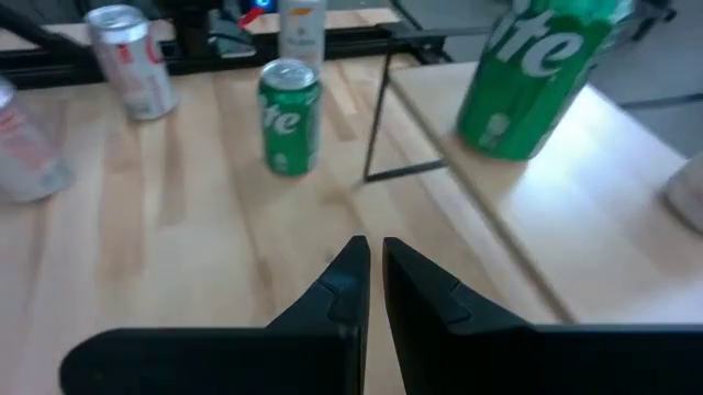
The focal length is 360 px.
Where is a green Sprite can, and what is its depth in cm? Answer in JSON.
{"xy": [289, 83], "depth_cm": 34.3}
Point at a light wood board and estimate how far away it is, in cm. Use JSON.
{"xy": [577, 210], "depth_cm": 24.0}
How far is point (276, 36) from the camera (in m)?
0.605
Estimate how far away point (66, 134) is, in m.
0.436
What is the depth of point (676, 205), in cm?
24.3
